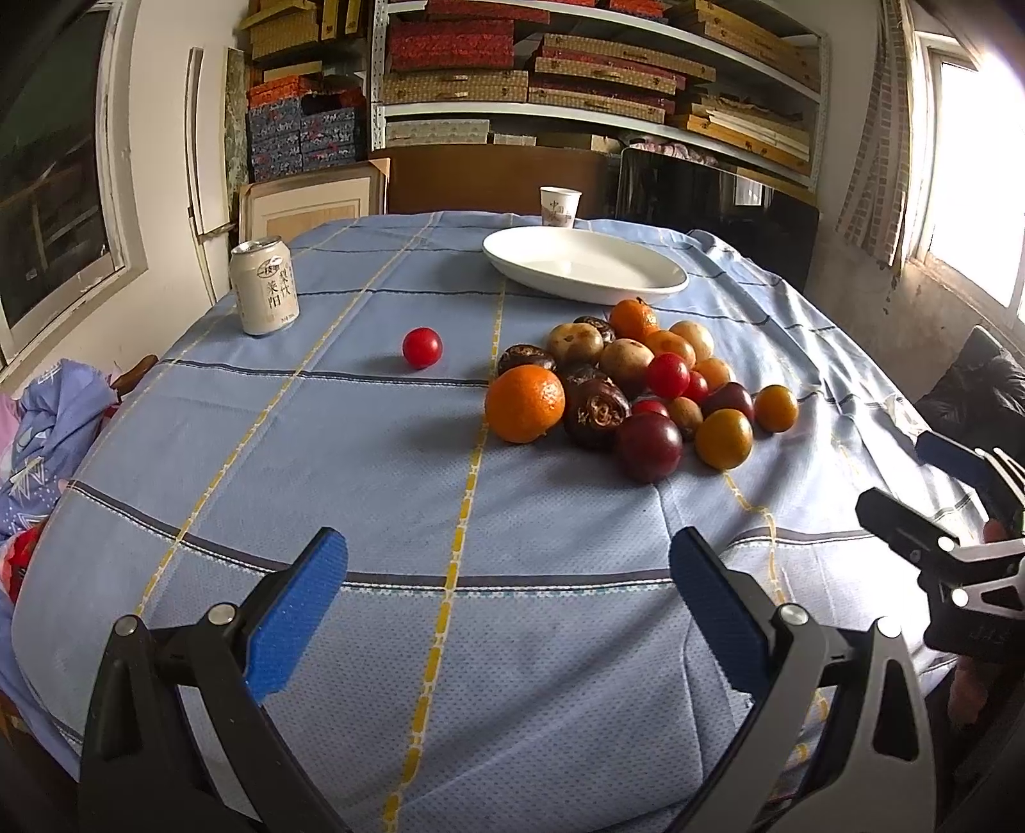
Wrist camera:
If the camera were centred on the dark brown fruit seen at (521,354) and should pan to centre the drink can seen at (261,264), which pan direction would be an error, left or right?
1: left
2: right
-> 2
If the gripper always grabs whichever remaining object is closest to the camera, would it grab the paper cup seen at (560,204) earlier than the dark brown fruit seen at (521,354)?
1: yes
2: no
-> 2
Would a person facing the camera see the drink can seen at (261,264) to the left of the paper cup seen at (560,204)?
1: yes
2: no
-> 2
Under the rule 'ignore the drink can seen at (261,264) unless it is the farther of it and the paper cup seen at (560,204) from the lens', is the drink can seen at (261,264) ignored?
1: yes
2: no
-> 1
